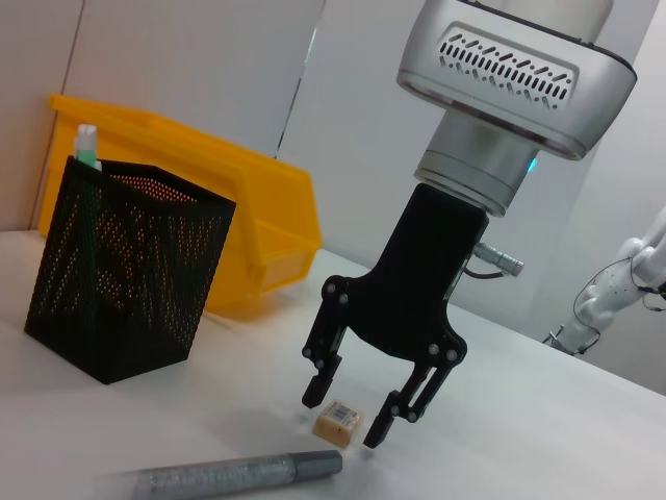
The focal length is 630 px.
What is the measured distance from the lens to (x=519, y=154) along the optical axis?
310 millimetres

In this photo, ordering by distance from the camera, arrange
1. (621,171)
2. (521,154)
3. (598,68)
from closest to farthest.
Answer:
(598,68), (521,154), (621,171)

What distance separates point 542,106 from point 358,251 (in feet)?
2.07

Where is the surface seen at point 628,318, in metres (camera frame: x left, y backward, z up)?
(-1.089, -2.312, -0.237)

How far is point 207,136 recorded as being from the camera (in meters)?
0.62

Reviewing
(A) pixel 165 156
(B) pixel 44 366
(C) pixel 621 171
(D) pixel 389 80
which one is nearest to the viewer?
(B) pixel 44 366

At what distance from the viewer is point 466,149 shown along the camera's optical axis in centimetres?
31.1

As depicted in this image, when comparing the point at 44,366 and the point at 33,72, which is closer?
the point at 44,366

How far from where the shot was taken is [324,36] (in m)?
0.89

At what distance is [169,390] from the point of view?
1.222 ft

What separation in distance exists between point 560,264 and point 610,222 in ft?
0.77

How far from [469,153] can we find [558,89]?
5.2 cm

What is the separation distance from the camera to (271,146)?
90.9 centimetres

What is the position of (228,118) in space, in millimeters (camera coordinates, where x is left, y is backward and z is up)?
(121, -784, 166)

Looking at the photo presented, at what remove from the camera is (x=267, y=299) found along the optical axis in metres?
0.60

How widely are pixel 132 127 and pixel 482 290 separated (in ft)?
1.73

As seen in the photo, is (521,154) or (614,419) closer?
(521,154)

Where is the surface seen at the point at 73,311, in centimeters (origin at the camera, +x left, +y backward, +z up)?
(14.3, -36.1, -3.4)

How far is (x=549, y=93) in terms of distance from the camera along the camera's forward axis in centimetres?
27.4

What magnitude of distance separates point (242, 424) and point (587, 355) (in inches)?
89.47

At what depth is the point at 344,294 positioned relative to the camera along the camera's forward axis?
0.34 metres

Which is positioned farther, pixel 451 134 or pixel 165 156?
pixel 165 156

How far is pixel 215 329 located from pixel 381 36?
539 millimetres
